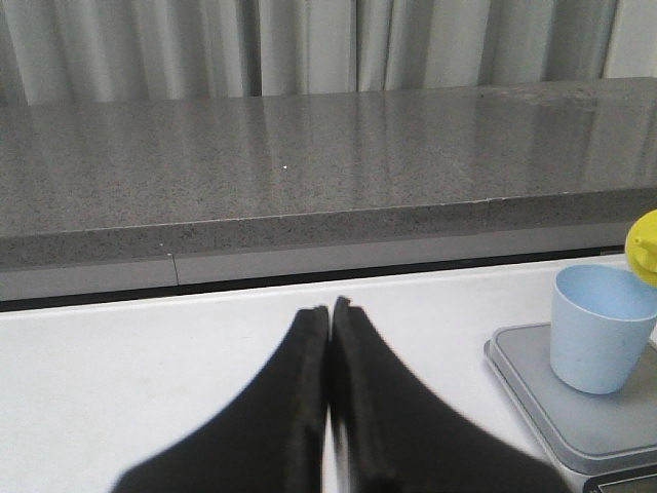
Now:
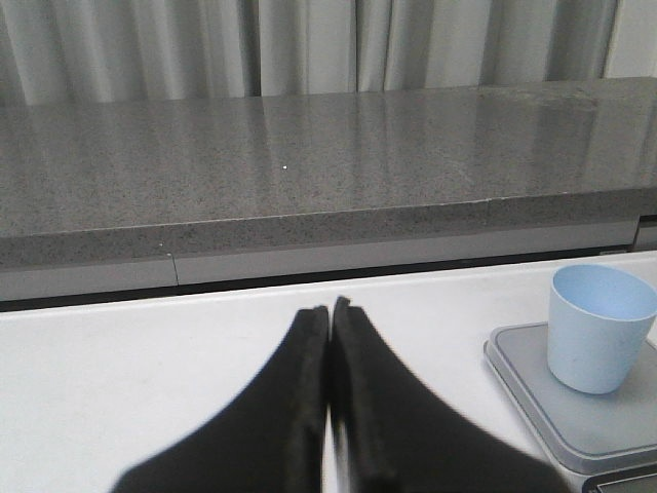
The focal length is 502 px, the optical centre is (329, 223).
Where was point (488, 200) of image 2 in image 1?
[489, 200]
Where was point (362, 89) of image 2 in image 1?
[363, 89]
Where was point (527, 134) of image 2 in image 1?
[527, 134]
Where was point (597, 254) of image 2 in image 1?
[598, 254]
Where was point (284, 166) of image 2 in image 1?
[285, 166]
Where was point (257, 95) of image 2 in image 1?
[257, 94]
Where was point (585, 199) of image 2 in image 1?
[586, 199]
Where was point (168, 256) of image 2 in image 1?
[169, 256]
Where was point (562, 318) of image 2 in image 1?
[563, 318]
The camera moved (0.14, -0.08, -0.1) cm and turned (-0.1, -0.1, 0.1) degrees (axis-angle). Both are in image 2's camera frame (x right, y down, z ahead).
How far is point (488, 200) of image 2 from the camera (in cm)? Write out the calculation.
Same point in image 1: (489, 200)
Lens distortion: small
Without the rotation = (489, 200) rotated by (0.1, 0.1, -0.1) degrees = (490, 199)
Shift in x = 490 - 488 = 2 px, too small to triangulate
Depth by eye ≈ 59.1 cm
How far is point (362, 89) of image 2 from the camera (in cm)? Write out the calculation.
Same point in image 1: (363, 89)
Lens distortion: small
Without the rotation = (363, 89) rotated by (0.1, 0.1, -0.1) degrees = (364, 88)
Shift in x = 364 - 362 = 2 px, too small to triangulate
Depth by eye ≈ 112.7 cm
